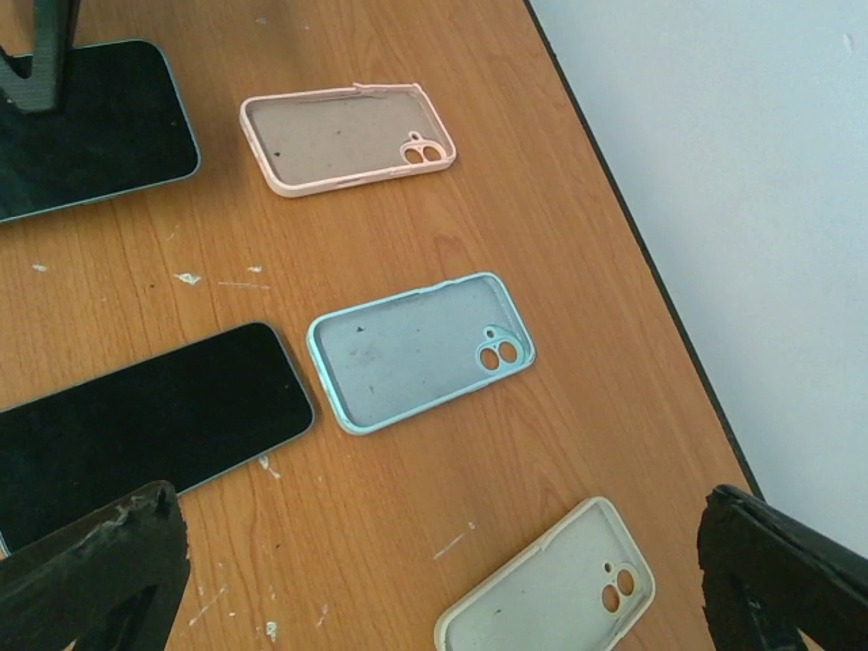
Operator: What's the forward offset of the pink case seen at (320, 141) from the fingertips along the tool axis?
Robot: 12.6 inches more.
Operator: Which way, and how far, should the hand shift sideways to be centered on the pink case seen at (320, 141)?
Robot: Close to 3.4 inches to the left.
